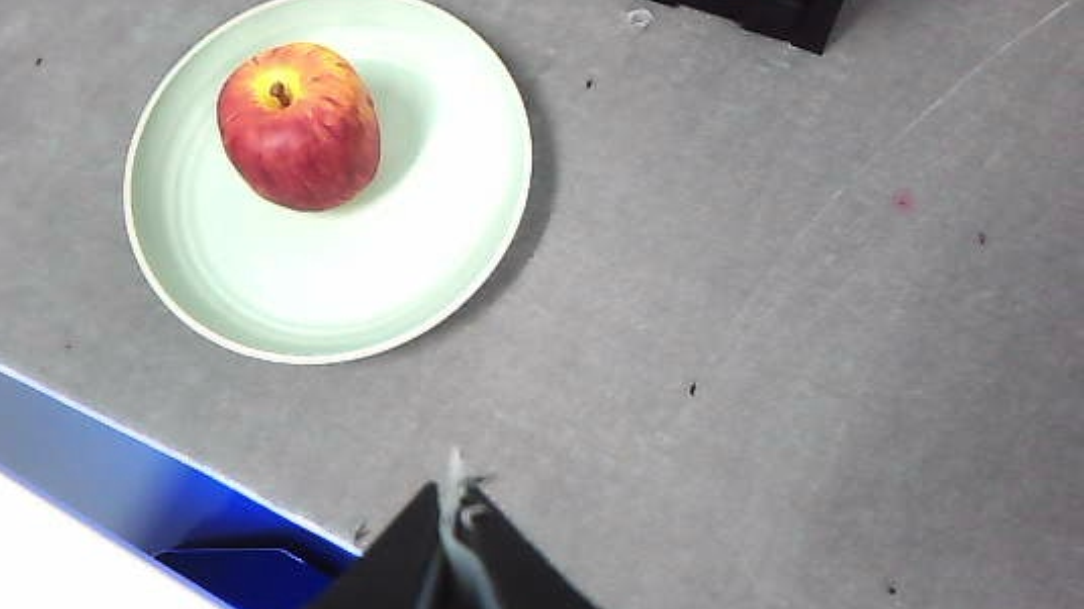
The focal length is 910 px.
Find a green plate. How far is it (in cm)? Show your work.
Position in the image: (399, 235)
Edge pixels: (140, 270), (515, 83)
Apparent size = √((515 - 140)² + (270 - 83)²) = 419 px
True size ≈ 20.1 cm
Depth = focal length × true size / apparent size = 910 × 20.1 / 419 = 43.7 cm
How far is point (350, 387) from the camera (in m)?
0.429
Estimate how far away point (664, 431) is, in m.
0.406
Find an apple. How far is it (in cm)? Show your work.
Position in the image: (298, 124)
Edge pixels: (281, 44), (317, 208)
Apparent size = √((317 - 281)² + (208 - 44)²) = 168 px
True size ≈ 7.5 cm
Depth = focal length × true size / apparent size = 910 × 7.5 / 168 = 40.6 cm
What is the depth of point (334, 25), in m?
0.474
